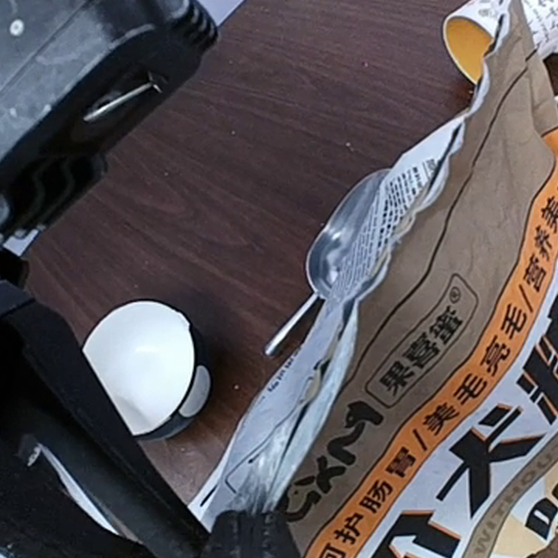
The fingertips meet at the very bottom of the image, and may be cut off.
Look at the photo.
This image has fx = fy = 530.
What is the Euclidean distance from the gripper fingertips to the metal spoon? Use inches. Roughly is fine.
13 inches
